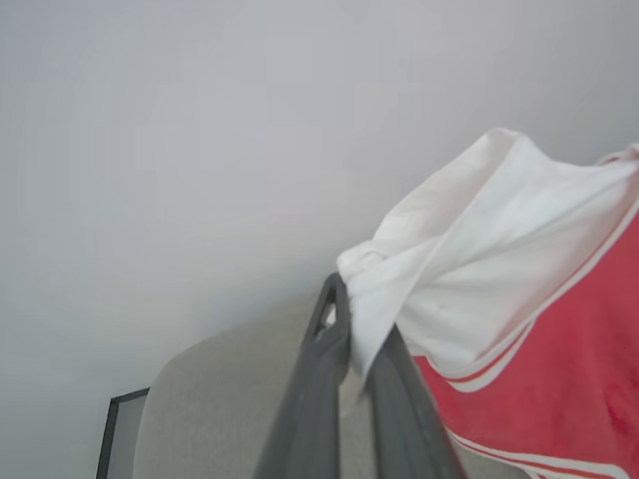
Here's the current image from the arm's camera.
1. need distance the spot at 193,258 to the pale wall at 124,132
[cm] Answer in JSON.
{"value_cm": 21.8}
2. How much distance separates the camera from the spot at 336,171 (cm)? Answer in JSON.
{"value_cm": 44.0}
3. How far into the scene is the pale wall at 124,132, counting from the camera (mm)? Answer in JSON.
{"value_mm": 389}
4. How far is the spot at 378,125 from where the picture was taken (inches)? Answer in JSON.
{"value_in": 15.6}
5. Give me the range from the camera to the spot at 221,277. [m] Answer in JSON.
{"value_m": 0.582}
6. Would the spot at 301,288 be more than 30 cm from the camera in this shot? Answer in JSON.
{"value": true}
